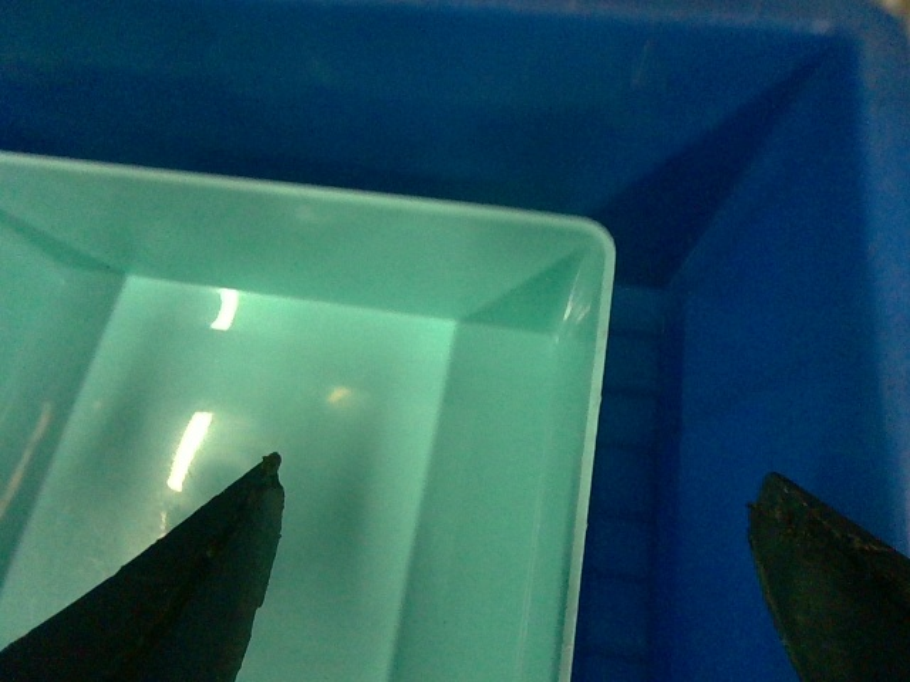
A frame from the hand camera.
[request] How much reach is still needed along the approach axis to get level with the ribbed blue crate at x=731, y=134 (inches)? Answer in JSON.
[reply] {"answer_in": 5.1}
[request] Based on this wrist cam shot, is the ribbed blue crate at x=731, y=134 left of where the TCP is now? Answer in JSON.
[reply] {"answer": false}
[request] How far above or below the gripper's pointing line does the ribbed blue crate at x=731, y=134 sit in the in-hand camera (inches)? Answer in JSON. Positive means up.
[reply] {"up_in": 1.5}
